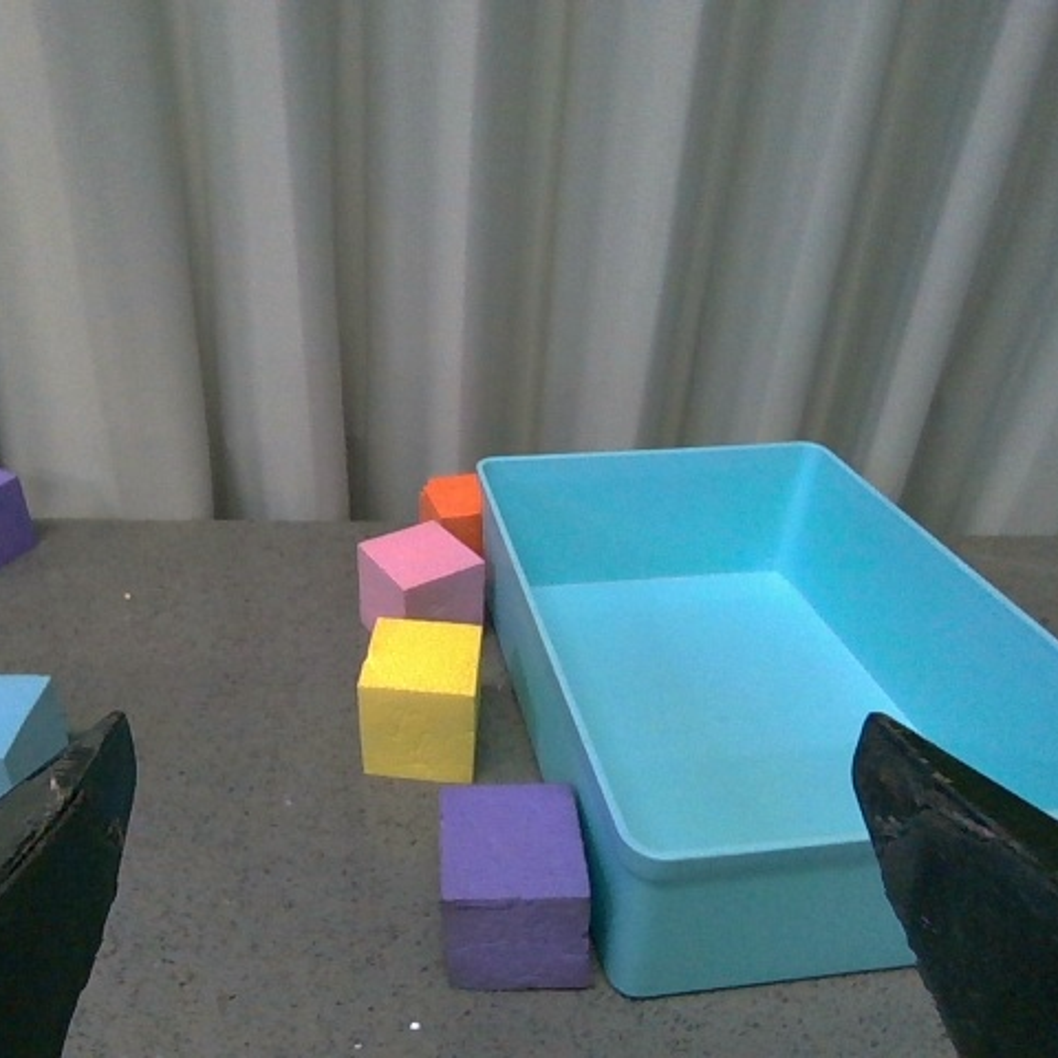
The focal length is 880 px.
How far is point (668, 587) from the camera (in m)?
0.622
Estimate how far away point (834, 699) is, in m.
0.514
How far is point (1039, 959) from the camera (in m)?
0.074
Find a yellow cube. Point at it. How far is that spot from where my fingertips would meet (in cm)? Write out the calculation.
Where the fingertips would meet: pixel (473, 737), depth ≈ 10.0 cm
Yellow cube: pixel (419, 677), depth ≈ 43.9 cm
Ahead = object depth - fingertip depth = 43.9 - 10.0 = 33.9 cm
Right of the fingertips ≈ 0.0 cm
Down from the fingertips ≈ 4.6 cm
Straight-line distance = sqrt(ahead^2 + right^2 + down^2) = sqrt(33.9^2 + 0.0^2 + 4.6^2) = 34.2 cm
